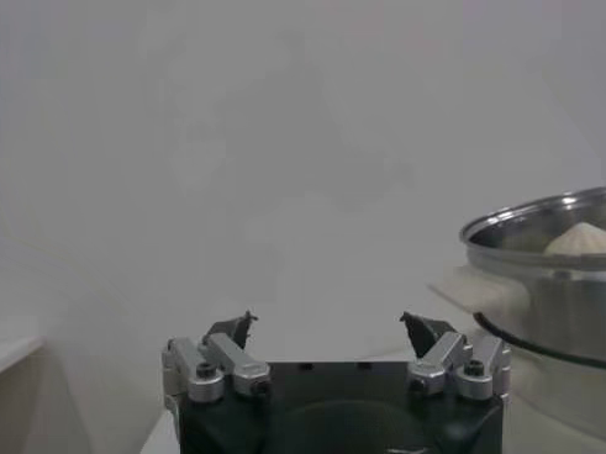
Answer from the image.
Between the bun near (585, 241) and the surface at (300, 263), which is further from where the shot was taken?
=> the surface at (300, 263)
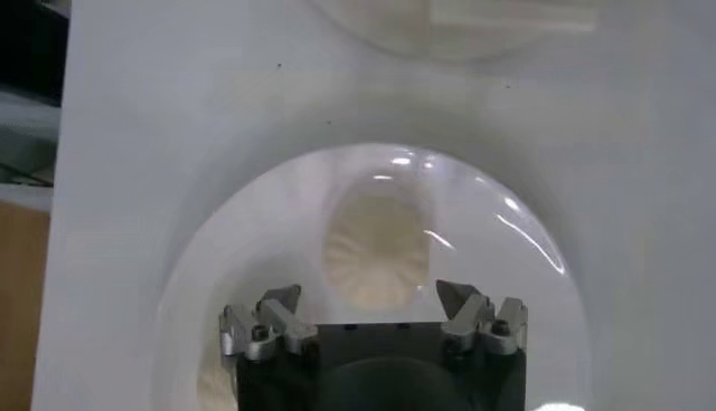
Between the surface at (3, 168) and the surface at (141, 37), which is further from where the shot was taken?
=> the surface at (3, 168)
